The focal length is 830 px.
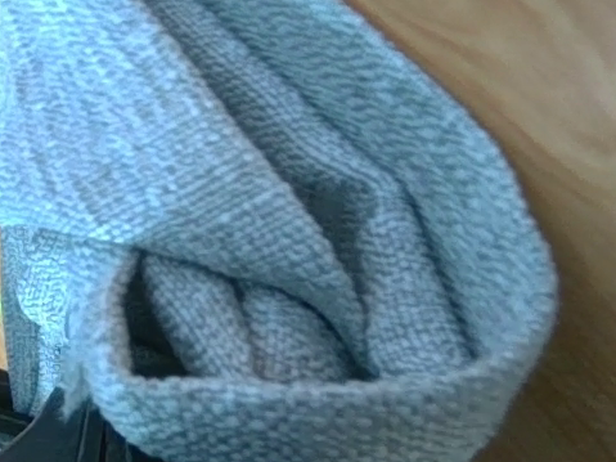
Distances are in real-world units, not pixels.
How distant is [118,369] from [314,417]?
20 mm

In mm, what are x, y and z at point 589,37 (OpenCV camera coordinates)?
(20, -14, 70)

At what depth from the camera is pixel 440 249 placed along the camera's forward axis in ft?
0.281

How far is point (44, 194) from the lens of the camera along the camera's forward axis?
94 mm

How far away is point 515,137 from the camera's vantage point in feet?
0.257

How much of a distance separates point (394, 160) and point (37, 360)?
0.065m

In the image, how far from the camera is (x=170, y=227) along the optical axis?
3.41 inches

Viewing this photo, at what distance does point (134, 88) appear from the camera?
0.287ft

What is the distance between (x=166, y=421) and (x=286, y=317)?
0.018 meters

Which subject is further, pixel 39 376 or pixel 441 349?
pixel 39 376

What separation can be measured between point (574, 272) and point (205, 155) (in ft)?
0.116

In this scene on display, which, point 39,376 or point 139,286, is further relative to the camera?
point 39,376

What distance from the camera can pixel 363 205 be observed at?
8.8 cm

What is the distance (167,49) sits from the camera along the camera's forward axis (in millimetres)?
87

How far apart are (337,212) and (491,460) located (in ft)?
0.104

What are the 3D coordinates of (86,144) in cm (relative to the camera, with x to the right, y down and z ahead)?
(-2.5, -1.0, 9.2)

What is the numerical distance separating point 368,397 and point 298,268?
0.016m

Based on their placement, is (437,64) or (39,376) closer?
(437,64)

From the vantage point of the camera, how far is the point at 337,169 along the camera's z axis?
0.290ft

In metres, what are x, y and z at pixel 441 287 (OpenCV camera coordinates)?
(0.012, 0.006, 0.086)

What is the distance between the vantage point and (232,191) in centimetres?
8.5
